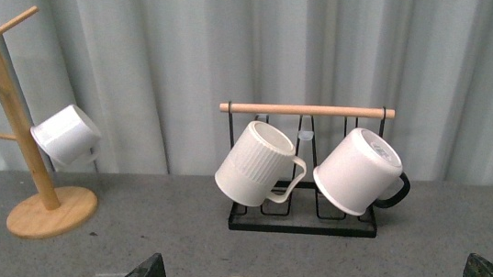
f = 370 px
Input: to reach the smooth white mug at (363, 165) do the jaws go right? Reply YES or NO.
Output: YES
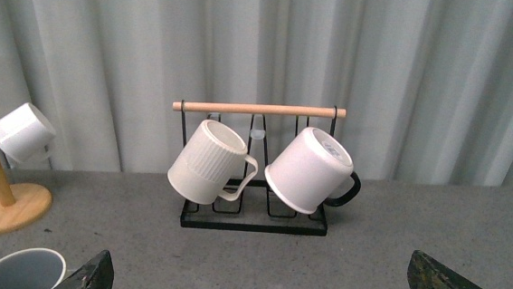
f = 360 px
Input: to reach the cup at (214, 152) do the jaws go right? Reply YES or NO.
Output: NO
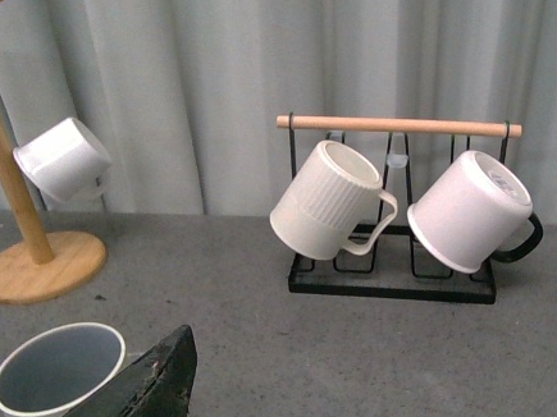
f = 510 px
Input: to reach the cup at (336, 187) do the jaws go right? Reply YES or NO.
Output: NO
